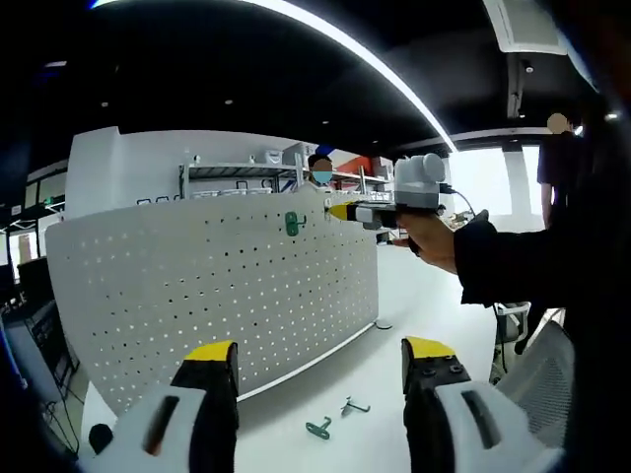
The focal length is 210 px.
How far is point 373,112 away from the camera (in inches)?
121.04

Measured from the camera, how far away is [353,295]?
0.504m

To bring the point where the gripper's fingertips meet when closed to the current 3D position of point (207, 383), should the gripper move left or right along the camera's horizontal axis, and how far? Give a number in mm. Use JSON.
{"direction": "left", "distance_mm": 41}

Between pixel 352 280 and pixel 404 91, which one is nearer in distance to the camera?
pixel 352 280

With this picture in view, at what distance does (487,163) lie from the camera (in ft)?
12.790

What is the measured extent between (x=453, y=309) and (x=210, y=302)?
2.206 feet

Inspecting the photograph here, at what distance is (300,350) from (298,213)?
0.920 feet

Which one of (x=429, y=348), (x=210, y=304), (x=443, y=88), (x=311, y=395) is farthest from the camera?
(x=443, y=88)

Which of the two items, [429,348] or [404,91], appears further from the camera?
[404,91]

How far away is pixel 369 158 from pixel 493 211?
144.50 inches

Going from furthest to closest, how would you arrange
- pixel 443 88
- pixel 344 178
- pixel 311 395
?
1. pixel 344 178
2. pixel 443 88
3. pixel 311 395

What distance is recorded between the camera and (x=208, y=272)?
0.281 metres

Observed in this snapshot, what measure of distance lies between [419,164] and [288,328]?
1.173 feet

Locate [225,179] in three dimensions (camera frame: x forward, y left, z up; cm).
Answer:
(265.0, 131.0, 91.4)

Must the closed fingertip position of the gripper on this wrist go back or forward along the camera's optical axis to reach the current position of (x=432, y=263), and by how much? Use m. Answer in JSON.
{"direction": "forward", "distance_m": 0.152}

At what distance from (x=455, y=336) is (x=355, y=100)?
10.975 ft

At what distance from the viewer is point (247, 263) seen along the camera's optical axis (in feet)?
1.064

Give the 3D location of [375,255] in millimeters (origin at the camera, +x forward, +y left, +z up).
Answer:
(561, -157, -31)

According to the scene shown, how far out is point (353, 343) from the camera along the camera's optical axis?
49.4 cm

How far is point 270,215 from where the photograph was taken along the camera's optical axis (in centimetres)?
34.9

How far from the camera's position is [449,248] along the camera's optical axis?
25.0cm

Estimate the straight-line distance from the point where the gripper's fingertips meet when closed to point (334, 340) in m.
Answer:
0.392

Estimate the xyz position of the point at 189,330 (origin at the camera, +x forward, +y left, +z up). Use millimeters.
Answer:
(257, 197, -132)

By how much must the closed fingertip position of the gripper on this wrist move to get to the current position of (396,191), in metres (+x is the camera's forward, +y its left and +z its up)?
(0.140, -0.110, 0.122)

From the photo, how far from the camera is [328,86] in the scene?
7.340ft

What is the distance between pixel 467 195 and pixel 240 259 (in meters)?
5.972
